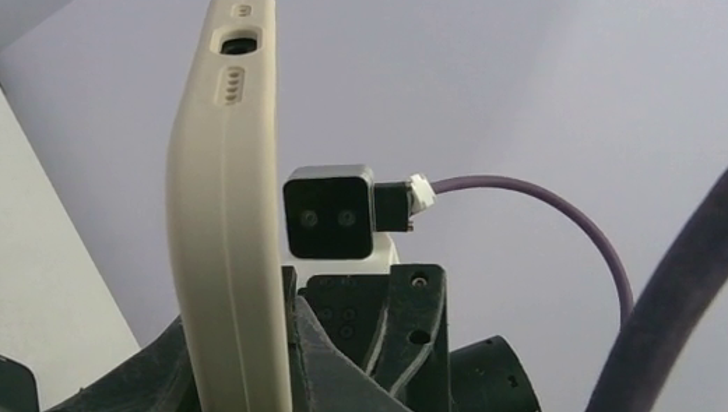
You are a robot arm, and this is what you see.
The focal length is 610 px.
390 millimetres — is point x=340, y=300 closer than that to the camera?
yes
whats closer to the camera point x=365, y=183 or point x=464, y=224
point x=365, y=183
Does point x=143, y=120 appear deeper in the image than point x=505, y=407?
yes
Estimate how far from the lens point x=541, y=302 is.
808 millimetres
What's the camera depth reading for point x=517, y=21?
818 millimetres
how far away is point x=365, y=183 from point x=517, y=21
608 millimetres
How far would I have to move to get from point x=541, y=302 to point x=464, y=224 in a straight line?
140 millimetres
